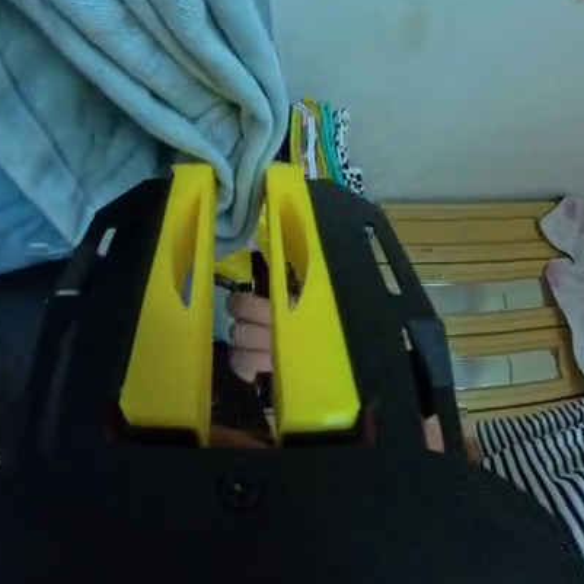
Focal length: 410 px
<question>distance camera the surface at 9,308
Answer in meters.</question>
<answer>about 0.3 m</answer>
<question>What's the depth of the surface at 495,153 in this frame in meters?</question>
<answer>about 2.5 m</answer>
<question>Which one's nearer, the surface at 559,156 or the surface at 523,96?</question>
<answer>the surface at 523,96</answer>
<question>The surface at 408,210 closer than 5 m to the lens? True or false?</question>
<answer>true</answer>
<question>Would the surface at 439,53 be more than 4 m from the camera in this shot? True or false?</question>
<answer>false</answer>
<question>How far is the surface at 430,32 from where the picture was taken in meters?</question>
<answer>about 1.6 m</answer>
